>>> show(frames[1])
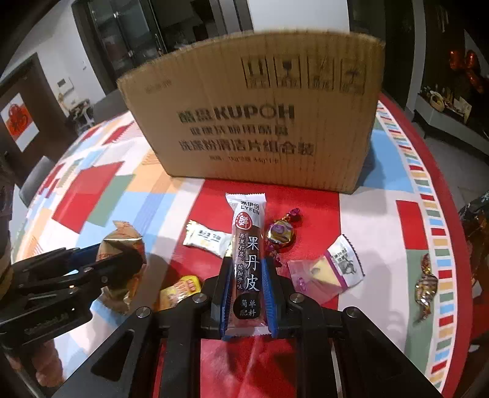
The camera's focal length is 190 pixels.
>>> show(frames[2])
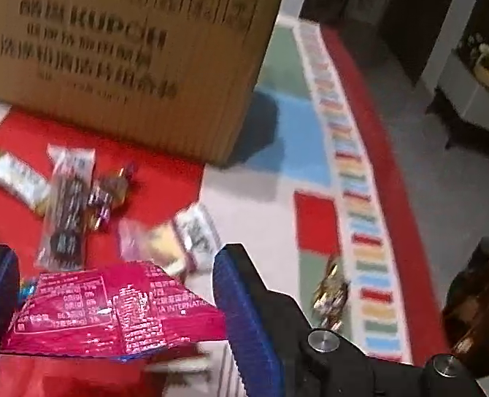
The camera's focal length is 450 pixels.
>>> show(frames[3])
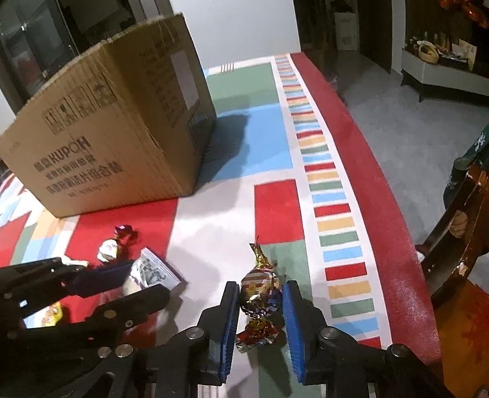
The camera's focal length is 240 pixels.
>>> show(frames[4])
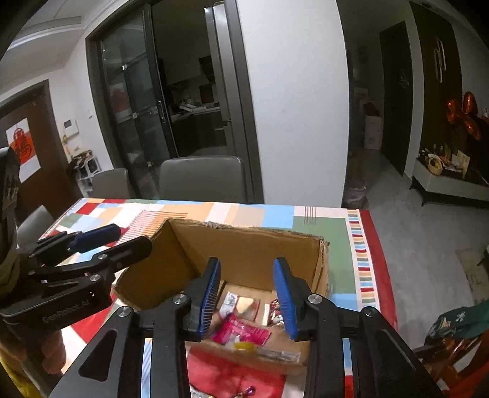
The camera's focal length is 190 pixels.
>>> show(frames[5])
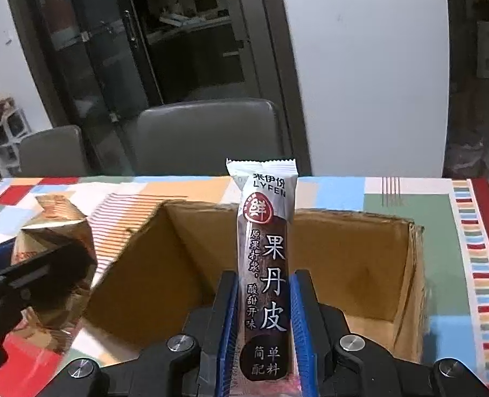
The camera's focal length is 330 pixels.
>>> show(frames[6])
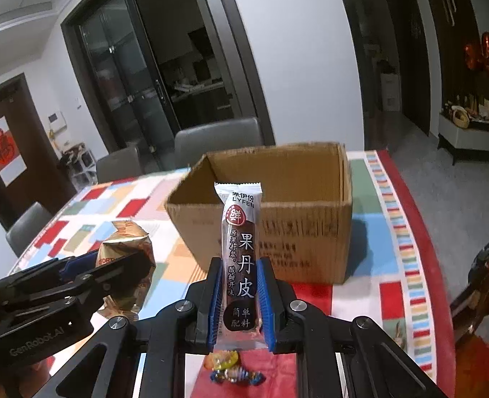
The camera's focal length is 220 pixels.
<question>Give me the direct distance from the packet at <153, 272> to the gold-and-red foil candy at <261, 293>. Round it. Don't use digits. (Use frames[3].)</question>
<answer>Nine centimetres.</answer>
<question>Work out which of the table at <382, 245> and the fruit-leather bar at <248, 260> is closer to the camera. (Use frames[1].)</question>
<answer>The fruit-leather bar.</answer>
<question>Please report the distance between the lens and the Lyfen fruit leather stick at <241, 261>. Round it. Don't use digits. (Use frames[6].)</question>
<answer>Eleven centimetres.</answer>
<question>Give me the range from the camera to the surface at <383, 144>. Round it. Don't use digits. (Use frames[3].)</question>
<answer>One hundred twenty-four centimetres.</answer>
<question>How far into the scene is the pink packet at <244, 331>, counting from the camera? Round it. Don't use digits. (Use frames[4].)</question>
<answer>Twenty-four centimetres.</answer>
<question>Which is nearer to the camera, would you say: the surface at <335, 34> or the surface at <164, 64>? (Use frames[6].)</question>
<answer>The surface at <335, 34>.</answer>
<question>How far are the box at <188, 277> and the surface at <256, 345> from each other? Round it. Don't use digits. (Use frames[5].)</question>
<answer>Twenty-six centimetres.</answer>
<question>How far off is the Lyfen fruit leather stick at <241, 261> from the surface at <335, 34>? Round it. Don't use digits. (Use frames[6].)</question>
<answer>One hundred thirty-two centimetres.</answer>
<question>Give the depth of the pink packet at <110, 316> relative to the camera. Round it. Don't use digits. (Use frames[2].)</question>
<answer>Eleven centimetres.</answer>
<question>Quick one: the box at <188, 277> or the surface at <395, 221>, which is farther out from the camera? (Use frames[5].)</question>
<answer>The box at <188, 277>.</answer>
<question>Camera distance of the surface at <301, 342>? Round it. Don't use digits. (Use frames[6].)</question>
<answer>Six centimetres.</answer>
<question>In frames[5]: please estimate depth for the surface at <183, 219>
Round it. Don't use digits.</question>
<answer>Thirty-two centimetres.</answer>
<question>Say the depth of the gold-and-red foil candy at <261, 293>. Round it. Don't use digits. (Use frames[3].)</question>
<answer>Eleven centimetres.</answer>
